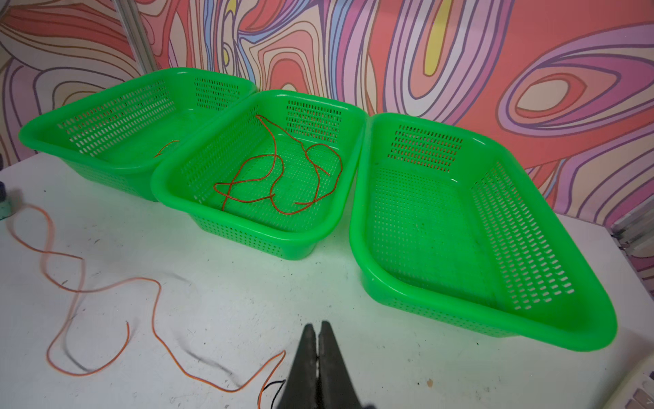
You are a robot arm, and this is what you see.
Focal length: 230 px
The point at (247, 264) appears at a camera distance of 33.6 cm.
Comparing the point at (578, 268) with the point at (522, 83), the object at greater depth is the point at (522, 83).
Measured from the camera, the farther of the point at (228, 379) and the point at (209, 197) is the point at (209, 197).
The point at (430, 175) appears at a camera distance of 49.6 cm.
